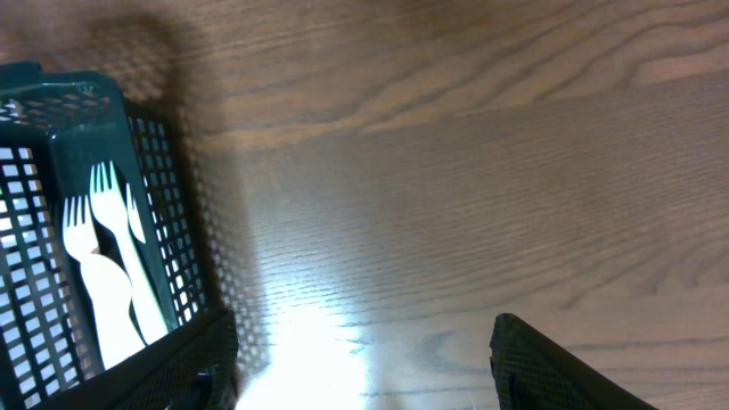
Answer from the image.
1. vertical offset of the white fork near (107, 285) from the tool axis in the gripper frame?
down: 4.4 inches
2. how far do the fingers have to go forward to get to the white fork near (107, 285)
6.7 inches
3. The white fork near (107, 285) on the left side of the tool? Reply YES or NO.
YES
